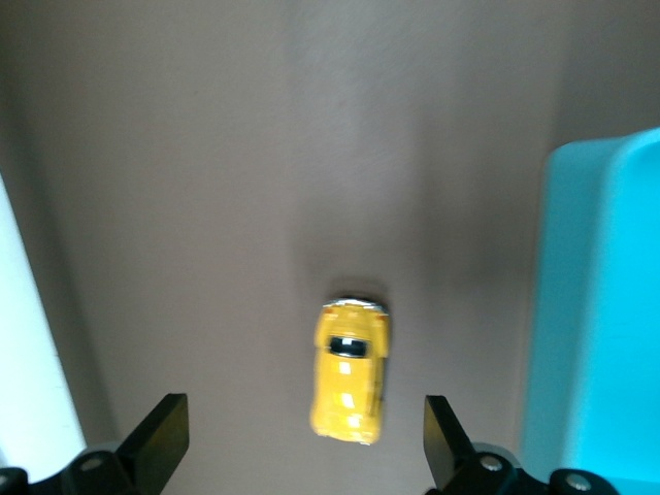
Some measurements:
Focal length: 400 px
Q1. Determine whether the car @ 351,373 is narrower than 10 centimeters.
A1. yes

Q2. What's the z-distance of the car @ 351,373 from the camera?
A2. The camera is 25.1 centimeters from the car @ 351,373.

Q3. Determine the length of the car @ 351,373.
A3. I make the car @ 351,373 about 9.8 centimeters.

